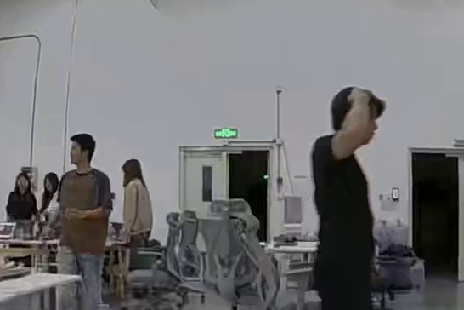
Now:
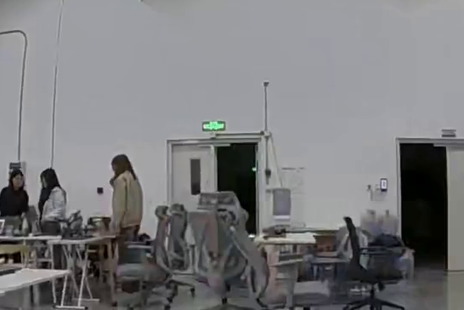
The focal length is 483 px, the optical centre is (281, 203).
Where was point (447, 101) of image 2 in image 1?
[460, 111]
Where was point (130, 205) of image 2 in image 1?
[140, 211]
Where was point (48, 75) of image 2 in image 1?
[62, 80]
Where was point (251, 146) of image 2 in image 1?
[263, 153]
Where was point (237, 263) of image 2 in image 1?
[248, 271]
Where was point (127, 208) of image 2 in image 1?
[138, 214]
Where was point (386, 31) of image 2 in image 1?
[399, 41]
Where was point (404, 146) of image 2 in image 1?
[416, 155]
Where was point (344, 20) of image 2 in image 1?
[357, 28]
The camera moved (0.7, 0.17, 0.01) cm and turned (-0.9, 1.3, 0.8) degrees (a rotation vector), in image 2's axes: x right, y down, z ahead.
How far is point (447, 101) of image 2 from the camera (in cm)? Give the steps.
In image 1: (460, 111)
Lens distortion: too large to triangulate
Depth by eye ~ 706.3 cm
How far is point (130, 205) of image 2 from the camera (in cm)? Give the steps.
In image 1: (140, 211)
Lens distortion: small
Corrected for the turn = (140, 211) rotated by (0.9, -1.3, -0.8) degrees = (128, 205)
Shift in x = 128 - 130 = -2 px, too small to triangulate
Depth by eye ~ 543.9 cm
